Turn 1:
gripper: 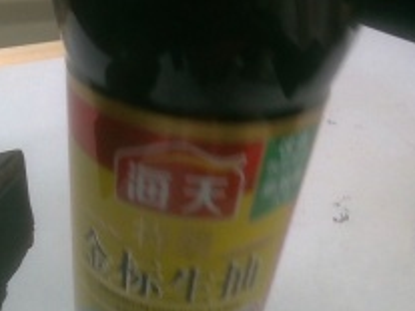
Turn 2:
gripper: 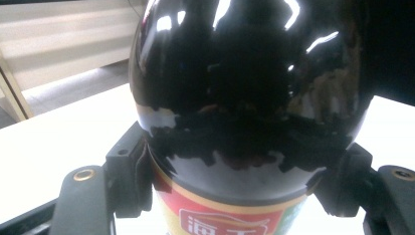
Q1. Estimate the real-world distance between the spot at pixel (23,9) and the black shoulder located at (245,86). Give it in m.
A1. 1.378 m

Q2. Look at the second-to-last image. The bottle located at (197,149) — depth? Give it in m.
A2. 0.079 m

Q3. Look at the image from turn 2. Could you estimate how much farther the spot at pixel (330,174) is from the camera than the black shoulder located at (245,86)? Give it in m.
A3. 0.029 m

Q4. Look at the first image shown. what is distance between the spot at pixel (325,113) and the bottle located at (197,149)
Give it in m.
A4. 0.335 m

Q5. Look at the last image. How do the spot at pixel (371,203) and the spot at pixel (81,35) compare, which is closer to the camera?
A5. the spot at pixel (371,203)

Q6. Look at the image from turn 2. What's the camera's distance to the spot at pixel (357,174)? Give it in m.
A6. 0.072 m

